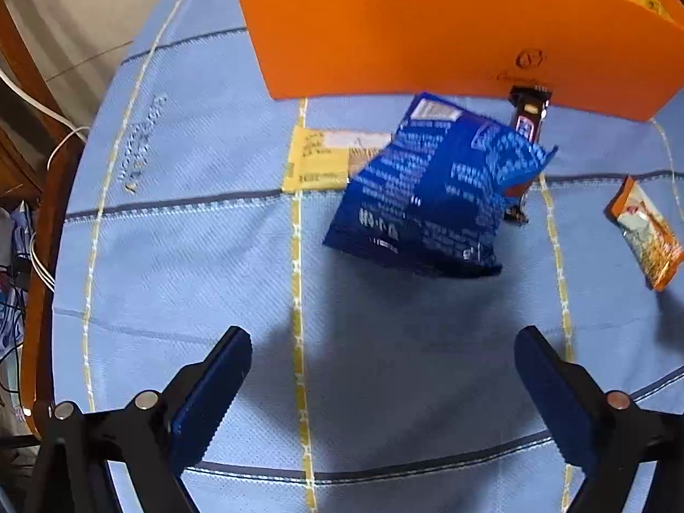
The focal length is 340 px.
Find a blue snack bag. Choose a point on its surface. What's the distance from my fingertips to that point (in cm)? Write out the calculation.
Where the fingertips would meet: pixel (381, 326), depth ≈ 13.1 cm
Blue snack bag: pixel (434, 190), depth ≈ 14.5 cm
Ahead = object depth − fingertip depth = 14.5 − 13.1 = 1.4 cm
Right of the fingertips ≈ 2.3 cm
Down from the fingertips ≈ -5.6 cm
Total distance = √(ahead² + right² + down²) = √(1.4² + 2.3² + (-5.6)²) = 6.2 cm
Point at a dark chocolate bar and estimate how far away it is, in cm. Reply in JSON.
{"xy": [528, 110], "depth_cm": 20.0}
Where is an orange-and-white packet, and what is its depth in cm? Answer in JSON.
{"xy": [647, 234], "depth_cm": 17.2}
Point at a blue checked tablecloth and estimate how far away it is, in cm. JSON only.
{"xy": [178, 234], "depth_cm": 17.1}
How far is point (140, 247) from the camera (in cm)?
16.6
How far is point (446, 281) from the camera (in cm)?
17.0
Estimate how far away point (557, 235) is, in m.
0.181
